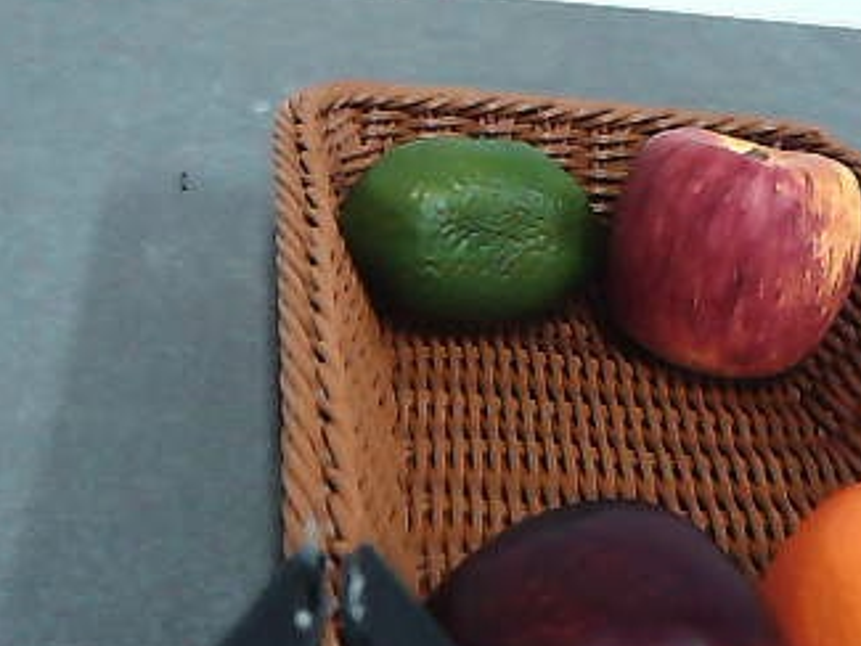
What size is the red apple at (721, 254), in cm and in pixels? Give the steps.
Real span ≈ 6.8 cm
Endpoints: (614, 231), (852, 283)
Span in the image = √((852 − 614)² + (283 − 231)²) = 244 px
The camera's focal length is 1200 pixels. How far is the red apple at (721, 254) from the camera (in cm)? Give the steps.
Depth = focal length × real span ÷ span in the image = 1200 × 6.8 ÷ 244 = 33.4 cm
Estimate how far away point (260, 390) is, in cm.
36.0
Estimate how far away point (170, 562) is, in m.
0.30
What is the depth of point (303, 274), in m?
0.29
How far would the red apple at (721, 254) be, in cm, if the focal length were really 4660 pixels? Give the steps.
Depth = focal length × real span ÷ span in the image = 4660 × 6.8 ÷ 244 = 129.9 cm
